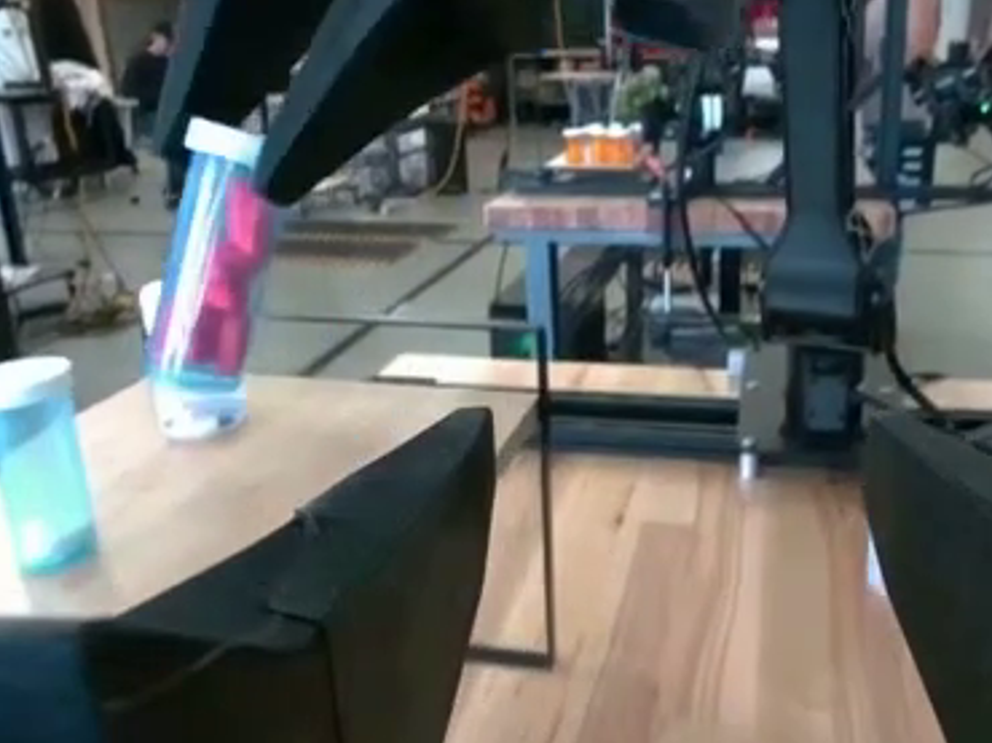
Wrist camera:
[request] Relative move from jaws to the pale blue bottle at column 30, row 457? Round it. Don't use digits.
[reply] Left: nineteen centimetres, then down: eight centimetres, then forward: thirteen centimetres
